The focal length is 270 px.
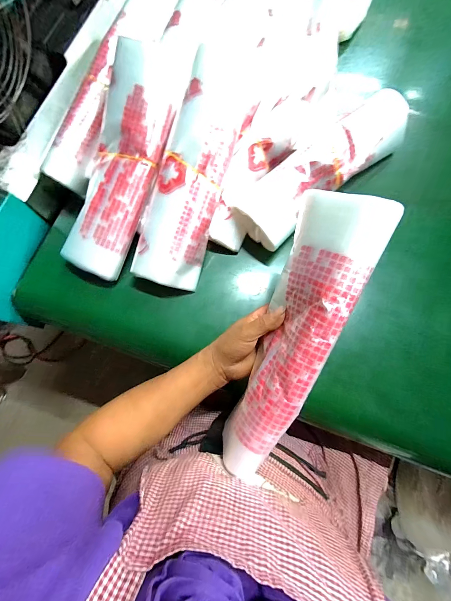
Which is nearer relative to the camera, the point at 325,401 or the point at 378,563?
the point at 325,401

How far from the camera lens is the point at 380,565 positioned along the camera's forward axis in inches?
34.55

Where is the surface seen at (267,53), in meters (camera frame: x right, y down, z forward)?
(0.063, -0.376, 0.412)

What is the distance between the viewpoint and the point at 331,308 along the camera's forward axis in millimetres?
240

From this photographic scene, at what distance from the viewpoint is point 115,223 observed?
0.379 meters

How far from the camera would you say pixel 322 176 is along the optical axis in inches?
15.86

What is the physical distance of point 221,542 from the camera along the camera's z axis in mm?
200

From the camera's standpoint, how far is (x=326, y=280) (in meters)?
0.244

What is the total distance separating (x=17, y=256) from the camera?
1.343ft

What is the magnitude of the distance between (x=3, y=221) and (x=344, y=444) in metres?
0.622

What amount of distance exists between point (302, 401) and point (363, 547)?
1.071ft

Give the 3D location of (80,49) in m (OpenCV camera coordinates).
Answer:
(-0.224, -0.388, 0.417)

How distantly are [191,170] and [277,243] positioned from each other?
6.01 inches

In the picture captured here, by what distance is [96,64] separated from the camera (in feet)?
1.235

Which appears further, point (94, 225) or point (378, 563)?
point (378, 563)

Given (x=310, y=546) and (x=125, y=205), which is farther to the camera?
(x=125, y=205)

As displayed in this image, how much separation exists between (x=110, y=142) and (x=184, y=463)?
0.423m

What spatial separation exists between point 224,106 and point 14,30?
0.815 feet

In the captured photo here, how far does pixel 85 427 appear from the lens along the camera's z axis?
31.1cm

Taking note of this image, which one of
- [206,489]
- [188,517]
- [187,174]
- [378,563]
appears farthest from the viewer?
[378,563]

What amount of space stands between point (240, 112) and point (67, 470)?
0.461 metres

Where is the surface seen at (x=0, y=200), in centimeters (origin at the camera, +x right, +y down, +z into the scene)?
(-29.8, -13.3, 35.8)

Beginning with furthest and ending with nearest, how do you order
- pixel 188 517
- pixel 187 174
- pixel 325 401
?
pixel 325 401
pixel 187 174
pixel 188 517
